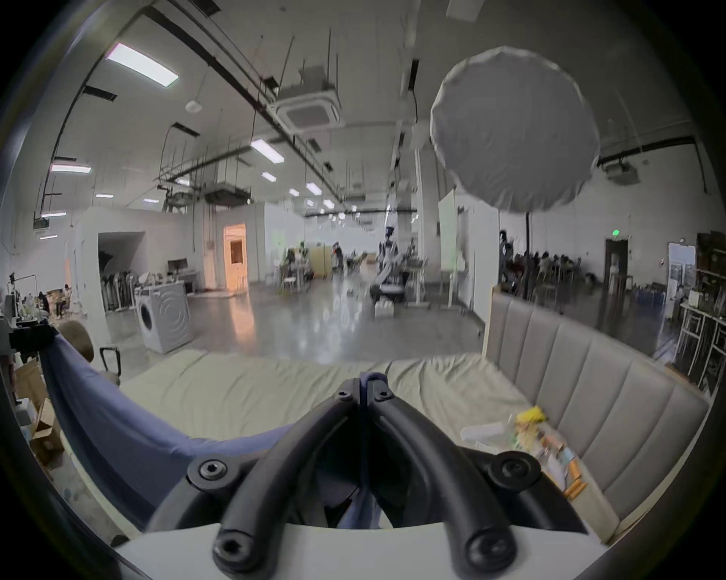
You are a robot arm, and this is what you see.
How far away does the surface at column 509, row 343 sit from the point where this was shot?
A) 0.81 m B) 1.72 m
A

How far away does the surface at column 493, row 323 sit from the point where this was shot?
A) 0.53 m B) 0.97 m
B

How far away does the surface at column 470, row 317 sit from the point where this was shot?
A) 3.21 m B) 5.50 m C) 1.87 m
A

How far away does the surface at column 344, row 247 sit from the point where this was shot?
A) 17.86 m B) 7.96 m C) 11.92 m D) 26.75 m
B

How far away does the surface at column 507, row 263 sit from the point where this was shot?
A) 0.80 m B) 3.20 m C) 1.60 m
B

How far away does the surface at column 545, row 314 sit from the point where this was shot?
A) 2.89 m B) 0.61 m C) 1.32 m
B

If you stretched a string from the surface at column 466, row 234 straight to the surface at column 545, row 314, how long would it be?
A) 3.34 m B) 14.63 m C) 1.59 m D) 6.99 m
A

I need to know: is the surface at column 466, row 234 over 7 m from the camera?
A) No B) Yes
A

